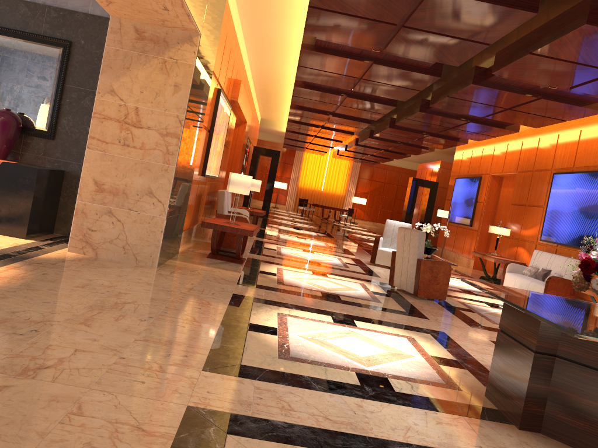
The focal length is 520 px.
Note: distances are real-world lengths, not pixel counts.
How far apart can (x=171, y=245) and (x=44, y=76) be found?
284 centimetres

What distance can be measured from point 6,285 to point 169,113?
2609 millimetres

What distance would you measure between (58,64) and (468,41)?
5230 millimetres

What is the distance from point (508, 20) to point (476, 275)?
8.51 meters

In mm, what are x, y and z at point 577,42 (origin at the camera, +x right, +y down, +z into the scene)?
(2922, -1693, 5434)

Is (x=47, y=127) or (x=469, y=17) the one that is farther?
(x=47, y=127)

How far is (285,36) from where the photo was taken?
1034cm

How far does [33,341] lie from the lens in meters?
3.10

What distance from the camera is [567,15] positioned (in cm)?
533

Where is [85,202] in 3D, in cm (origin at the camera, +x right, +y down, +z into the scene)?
(-244, -1, 592)

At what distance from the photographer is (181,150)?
19.9 feet

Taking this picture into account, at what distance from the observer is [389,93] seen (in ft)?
31.2

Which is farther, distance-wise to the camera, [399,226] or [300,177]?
[300,177]

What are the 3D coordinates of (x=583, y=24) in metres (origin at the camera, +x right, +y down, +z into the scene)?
(2.75, -1.73, 5.00)

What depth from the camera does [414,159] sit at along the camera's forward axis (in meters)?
28.9

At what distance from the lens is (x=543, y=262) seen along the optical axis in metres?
10.1

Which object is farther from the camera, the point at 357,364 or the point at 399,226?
the point at 399,226

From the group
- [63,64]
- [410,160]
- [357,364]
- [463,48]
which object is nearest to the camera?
[357,364]

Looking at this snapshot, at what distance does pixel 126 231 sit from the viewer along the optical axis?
234 inches

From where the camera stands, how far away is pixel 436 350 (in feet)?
15.5

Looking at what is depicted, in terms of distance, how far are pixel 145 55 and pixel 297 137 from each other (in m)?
14.7

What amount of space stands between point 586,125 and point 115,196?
8866 mm

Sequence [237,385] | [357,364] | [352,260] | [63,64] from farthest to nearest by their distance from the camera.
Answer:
[352,260] → [63,64] → [357,364] → [237,385]
